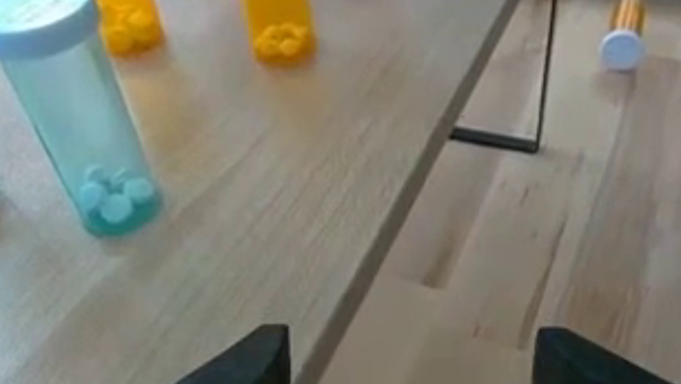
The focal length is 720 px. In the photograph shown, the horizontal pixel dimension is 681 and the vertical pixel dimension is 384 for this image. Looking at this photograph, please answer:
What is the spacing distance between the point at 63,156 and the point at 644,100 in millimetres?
376

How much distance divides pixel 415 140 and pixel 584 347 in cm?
12.0

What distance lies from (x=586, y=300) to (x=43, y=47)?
269mm

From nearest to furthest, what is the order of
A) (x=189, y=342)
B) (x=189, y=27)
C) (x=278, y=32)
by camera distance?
(x=189, y=342) < (x=278, y=32) < (x=189, y=27)

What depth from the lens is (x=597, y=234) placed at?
1.214 feet

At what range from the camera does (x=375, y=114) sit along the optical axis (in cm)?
22.1

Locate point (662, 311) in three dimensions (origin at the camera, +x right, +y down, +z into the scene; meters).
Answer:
(0.150, 0.056, 0.328)

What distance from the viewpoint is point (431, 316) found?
34.2cm

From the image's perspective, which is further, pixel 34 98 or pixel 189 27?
pixel 189 27

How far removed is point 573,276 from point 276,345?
28.4 cm

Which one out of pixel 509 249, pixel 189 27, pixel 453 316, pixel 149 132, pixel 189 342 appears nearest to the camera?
pixel 189 342

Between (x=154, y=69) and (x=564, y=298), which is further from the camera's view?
(x=564, y=298)

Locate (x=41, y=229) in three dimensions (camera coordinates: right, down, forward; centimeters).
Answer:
(-8.1, 1.0, 19.7)

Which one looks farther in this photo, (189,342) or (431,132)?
(431,132)

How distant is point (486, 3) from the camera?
0.873ft

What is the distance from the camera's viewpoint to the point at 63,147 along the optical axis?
0.18 m

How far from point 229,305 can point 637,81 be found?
382mm

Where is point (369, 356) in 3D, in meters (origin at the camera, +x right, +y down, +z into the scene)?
(0.013, 0.076, 0.328)

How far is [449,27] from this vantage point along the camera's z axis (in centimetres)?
25.6

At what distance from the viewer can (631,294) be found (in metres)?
0.34

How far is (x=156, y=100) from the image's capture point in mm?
240

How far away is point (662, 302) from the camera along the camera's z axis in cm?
33.2
